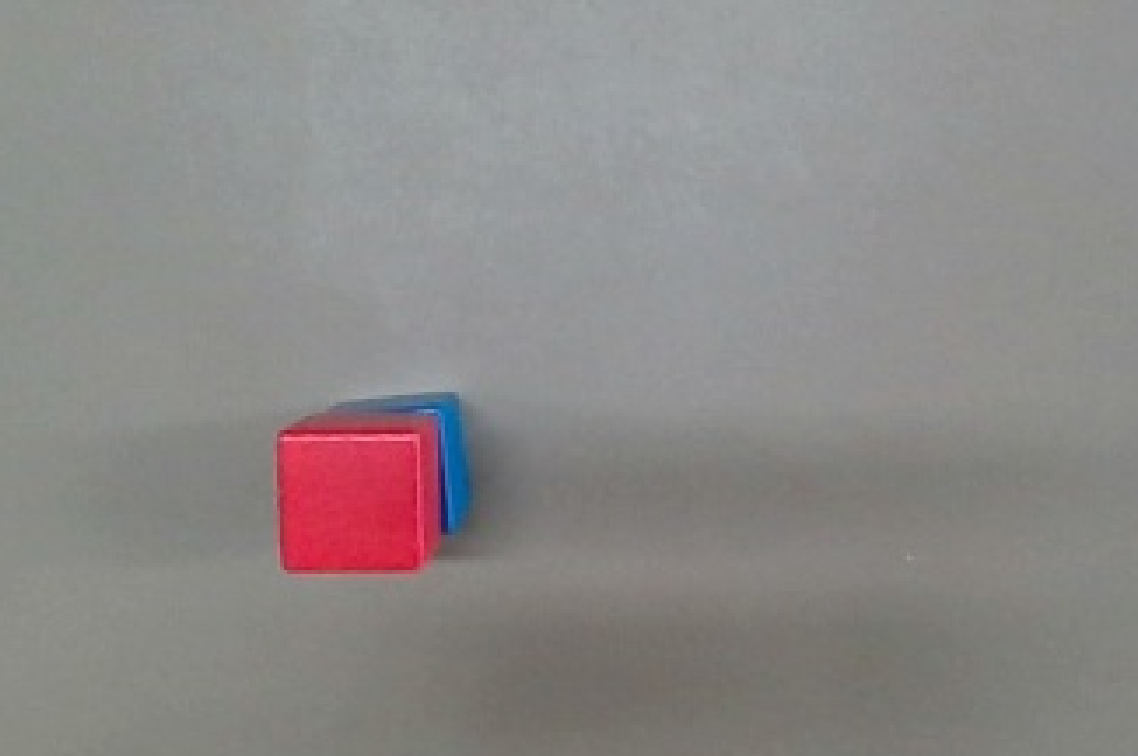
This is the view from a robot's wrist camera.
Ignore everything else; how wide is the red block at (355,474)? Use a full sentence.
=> Measured across, the red block at (355,474) comes to 5.4 cm.
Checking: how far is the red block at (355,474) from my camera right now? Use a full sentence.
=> The z-distance from the camera to the red block at (355,474) is 45.8 cm.
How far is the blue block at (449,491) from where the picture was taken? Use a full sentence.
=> The blue block at (449,491) has a depth from the camera of 51.3 cm.
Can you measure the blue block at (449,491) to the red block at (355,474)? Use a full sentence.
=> The direct distance between the blue block at (449,491) and the red block at (355,474) works out to 6.2 cm.
